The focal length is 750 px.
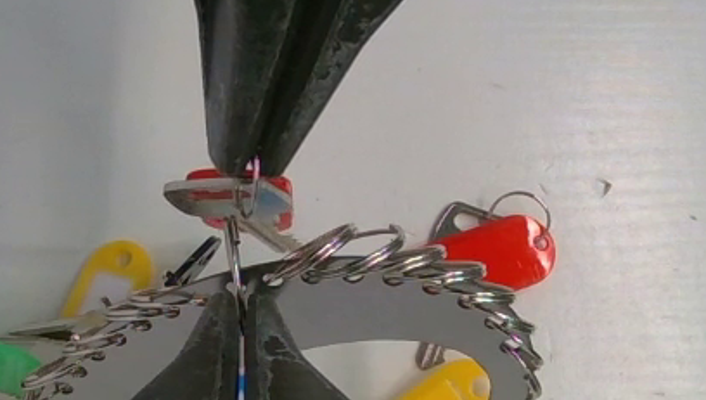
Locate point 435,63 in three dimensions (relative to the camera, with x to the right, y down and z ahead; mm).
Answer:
(26, -45, 256)

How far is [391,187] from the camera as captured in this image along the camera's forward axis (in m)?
0.243

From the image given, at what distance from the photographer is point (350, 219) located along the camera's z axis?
0.239 m

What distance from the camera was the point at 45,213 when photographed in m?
0.233

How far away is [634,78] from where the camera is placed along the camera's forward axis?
0.850 ft

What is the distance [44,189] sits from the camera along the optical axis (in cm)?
23.6

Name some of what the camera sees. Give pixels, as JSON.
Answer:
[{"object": "red tag", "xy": [282, 219]}, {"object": "keyring", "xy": [412, 307]}]

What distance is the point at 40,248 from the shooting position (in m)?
0.230

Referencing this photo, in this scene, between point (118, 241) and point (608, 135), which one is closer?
point (118, 241)

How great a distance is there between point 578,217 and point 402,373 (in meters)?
0.074

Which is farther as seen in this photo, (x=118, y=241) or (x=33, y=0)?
(x=33, y=0)

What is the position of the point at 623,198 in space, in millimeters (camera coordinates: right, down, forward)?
(84, 0, 247)

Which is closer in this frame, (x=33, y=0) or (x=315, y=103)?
(x=315, y=103)

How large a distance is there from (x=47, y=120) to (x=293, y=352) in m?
0.170

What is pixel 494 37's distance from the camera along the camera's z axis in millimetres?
260

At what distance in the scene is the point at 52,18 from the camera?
0.830 ft

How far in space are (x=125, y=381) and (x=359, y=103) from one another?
0.125m

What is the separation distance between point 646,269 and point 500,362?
0.099 metres
